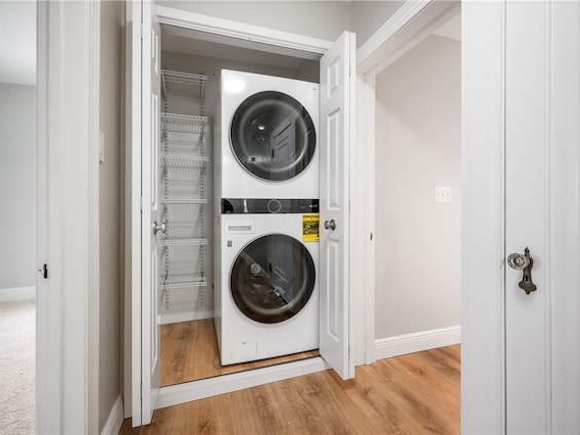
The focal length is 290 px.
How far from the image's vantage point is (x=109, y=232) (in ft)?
4.01

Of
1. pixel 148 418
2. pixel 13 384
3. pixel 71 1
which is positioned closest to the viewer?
pixel 71 1

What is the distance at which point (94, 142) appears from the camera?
986 mm

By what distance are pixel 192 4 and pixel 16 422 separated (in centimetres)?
233

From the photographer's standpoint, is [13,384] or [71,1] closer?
[71,1]

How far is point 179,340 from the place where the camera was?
84.9 inches

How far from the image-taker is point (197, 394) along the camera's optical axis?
154 cm

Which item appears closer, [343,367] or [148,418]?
[148,418]

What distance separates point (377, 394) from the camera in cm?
160

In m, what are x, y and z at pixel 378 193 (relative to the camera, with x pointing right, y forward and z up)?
(0.61, 2.03, 0.17)

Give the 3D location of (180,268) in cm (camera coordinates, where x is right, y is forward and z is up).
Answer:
(-99, 255, -45)

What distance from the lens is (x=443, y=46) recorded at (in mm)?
2232

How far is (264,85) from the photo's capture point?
180 centimetres

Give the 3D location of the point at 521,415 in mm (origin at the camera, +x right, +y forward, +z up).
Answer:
(664, 853, -569)

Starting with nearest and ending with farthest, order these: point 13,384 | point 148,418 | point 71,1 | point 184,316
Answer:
1. point 71,1
2. point 148,418
3. point 13,384
4. point 184,316

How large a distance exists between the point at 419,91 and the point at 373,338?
1.81 metres

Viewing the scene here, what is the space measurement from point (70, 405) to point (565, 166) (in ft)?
5.27

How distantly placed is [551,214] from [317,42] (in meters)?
1.62

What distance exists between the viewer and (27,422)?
1333 millimetres

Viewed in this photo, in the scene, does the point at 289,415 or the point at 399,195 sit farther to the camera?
the point at 399,195

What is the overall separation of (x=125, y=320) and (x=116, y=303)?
9 centimetres

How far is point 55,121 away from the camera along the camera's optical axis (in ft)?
2.94

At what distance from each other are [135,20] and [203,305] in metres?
2.17
